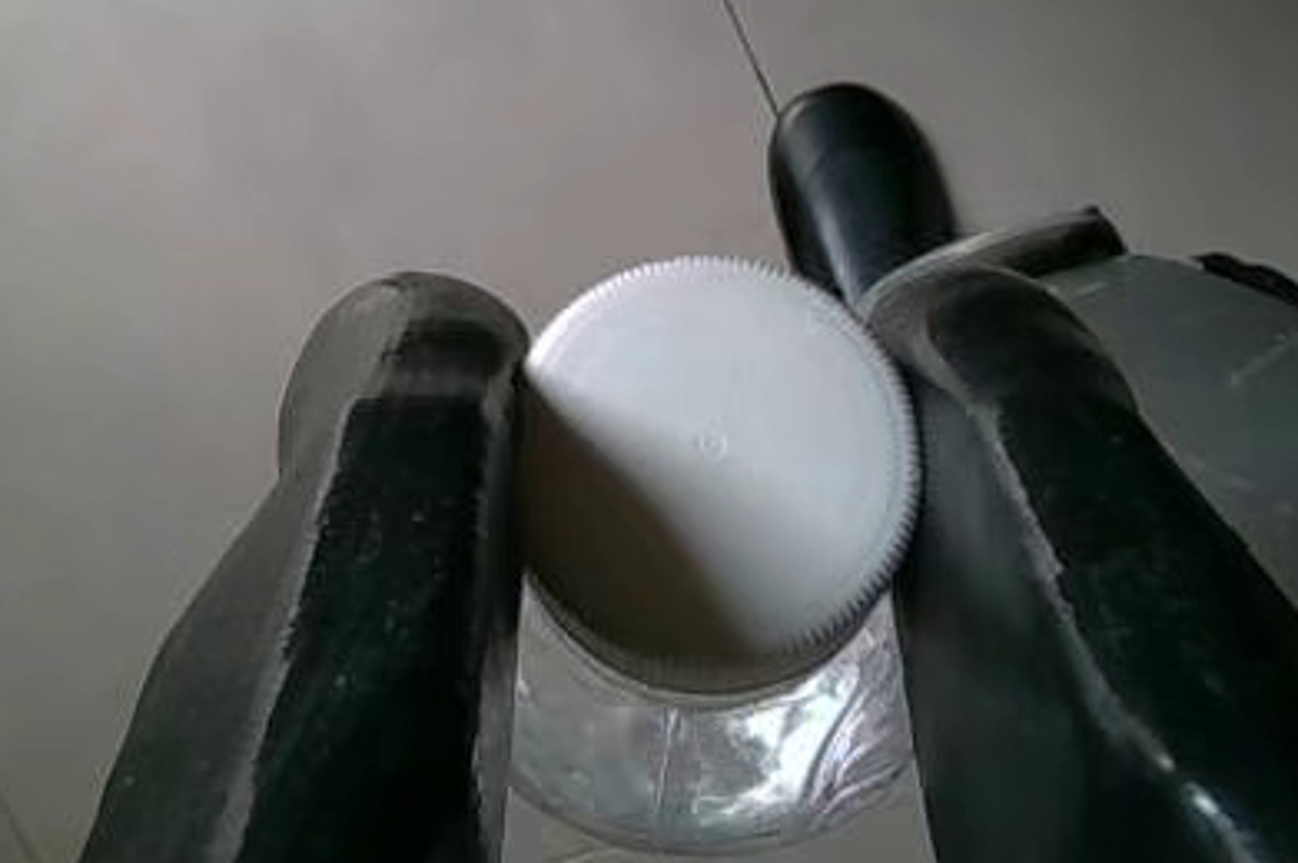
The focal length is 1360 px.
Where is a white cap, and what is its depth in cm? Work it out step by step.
Pixel: (715, 429)
Endpoints: (718, 260), (718, 688)
Size in the image = 688 − 260 = 428 px
True size ≈ 2.8 cm
Distance = focal length × true size ÷ size in the image = 1360 × 2.8 ÷ 428 = 8.9 cm
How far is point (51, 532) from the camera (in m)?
0.722
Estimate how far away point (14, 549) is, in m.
0.727
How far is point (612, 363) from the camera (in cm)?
8.9
